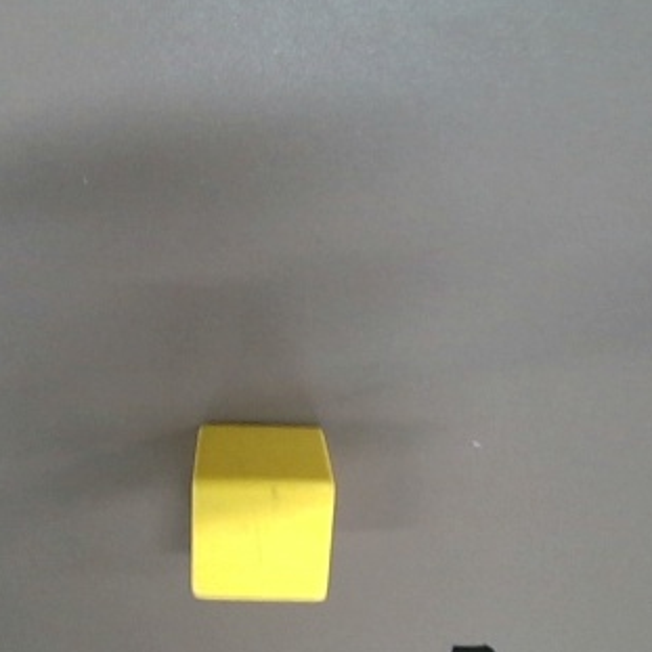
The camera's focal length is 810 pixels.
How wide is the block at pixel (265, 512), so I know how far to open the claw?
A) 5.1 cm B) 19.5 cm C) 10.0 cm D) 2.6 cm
A
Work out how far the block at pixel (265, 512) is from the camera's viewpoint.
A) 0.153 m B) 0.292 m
B
